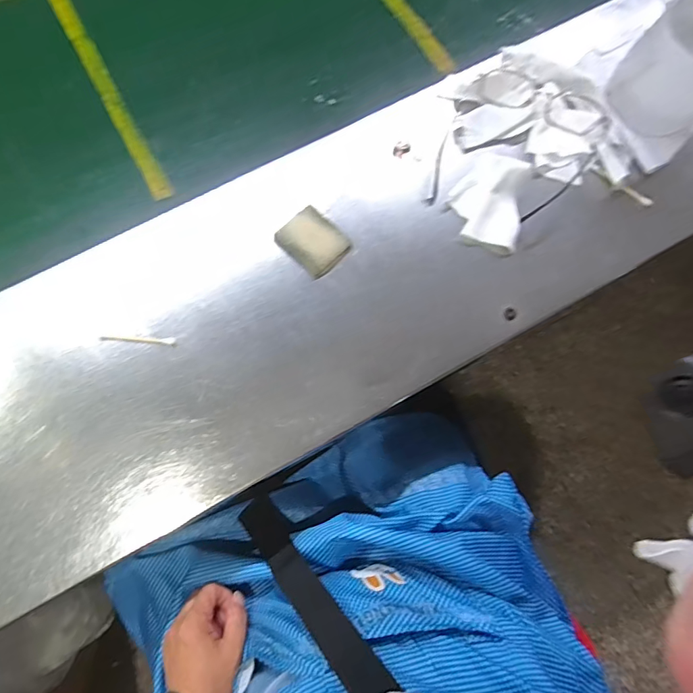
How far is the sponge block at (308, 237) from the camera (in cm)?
43.7
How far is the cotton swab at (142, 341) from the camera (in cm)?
41.5
